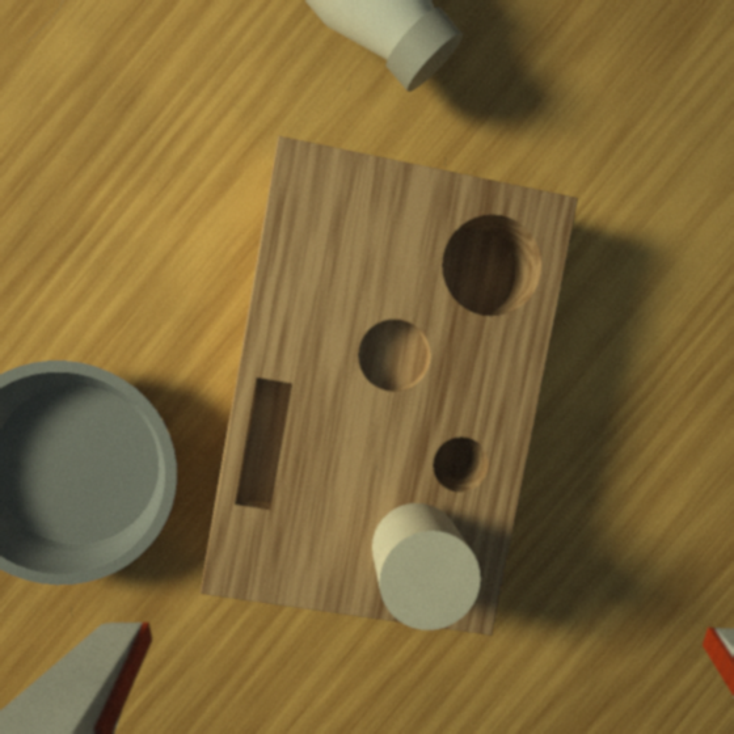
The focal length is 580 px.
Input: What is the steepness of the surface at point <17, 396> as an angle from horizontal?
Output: 62 degrees
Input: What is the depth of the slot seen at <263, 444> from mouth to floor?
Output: 1 cm
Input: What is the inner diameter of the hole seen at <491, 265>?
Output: 4 cm
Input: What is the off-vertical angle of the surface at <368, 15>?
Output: 40 degrees
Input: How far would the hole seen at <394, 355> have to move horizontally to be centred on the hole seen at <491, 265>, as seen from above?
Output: 5 cm
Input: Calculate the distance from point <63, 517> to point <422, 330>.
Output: 18 cm
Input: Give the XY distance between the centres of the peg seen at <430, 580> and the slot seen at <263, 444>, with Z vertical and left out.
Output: 8 cm
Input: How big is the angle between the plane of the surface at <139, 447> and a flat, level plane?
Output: 0 degrees
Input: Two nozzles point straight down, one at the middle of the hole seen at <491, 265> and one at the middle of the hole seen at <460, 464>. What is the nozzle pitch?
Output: 8 cm
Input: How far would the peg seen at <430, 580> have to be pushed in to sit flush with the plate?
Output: 3 cm
